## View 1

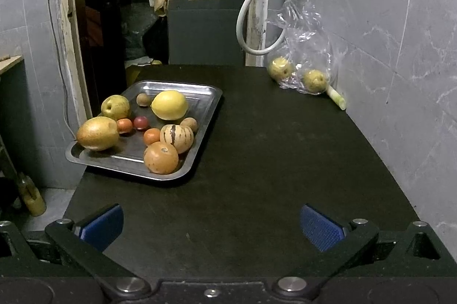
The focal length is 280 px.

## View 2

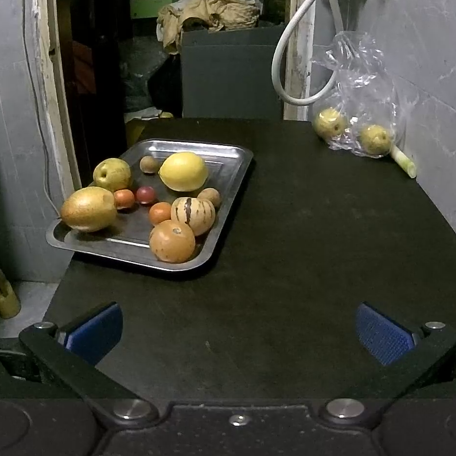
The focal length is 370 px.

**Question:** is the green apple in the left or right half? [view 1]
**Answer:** Left.

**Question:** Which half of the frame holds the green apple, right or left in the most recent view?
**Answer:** Left.

